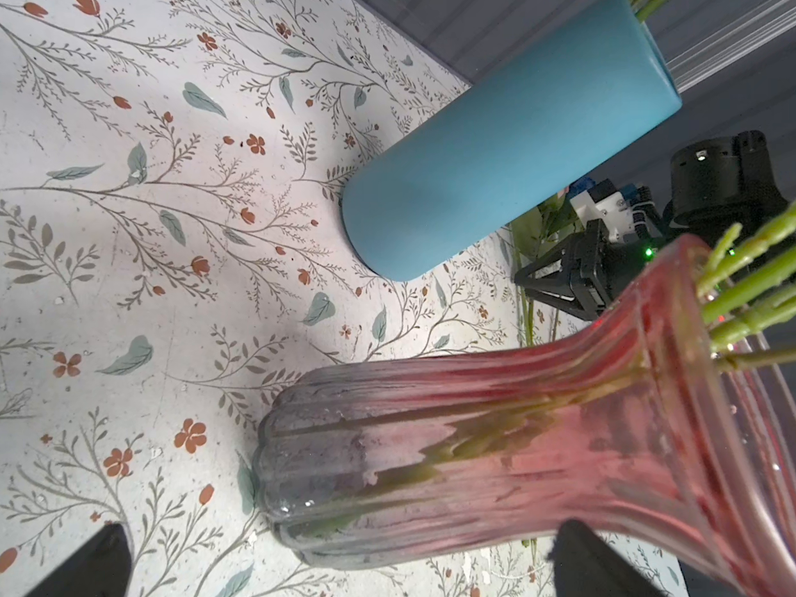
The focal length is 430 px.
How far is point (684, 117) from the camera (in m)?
0.658
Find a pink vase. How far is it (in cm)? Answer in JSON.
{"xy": [419, 457], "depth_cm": 17.1}
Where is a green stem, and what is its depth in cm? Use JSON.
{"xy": [731, 300], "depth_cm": 12.8}
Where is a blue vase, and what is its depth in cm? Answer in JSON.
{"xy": [586, 92], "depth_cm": 22.7}
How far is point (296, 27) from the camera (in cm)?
39.9
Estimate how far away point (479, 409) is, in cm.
15.8
